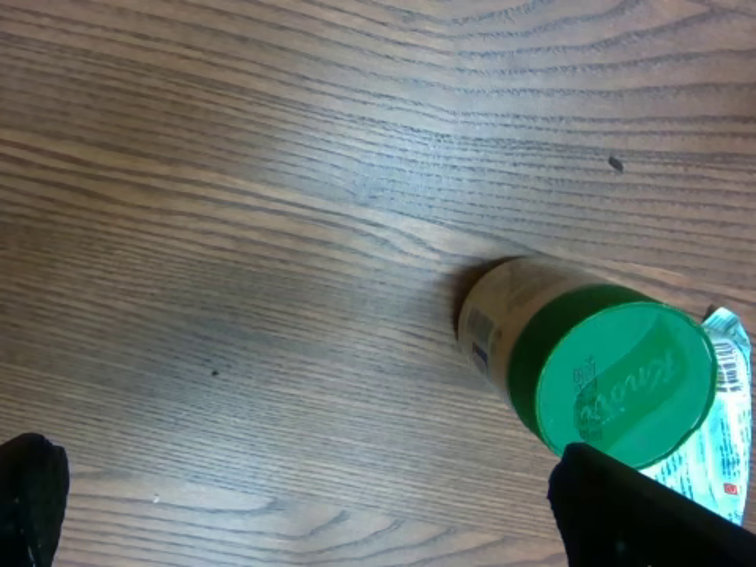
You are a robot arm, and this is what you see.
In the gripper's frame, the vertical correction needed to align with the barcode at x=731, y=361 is 0.075 metres down.
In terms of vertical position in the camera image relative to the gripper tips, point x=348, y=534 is further down.
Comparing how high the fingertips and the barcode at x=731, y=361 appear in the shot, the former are lower.
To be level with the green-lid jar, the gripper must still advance 0.076 metres.
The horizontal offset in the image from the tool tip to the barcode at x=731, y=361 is 0.216 metres right.
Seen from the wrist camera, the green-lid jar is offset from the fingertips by 0.100 metres right.
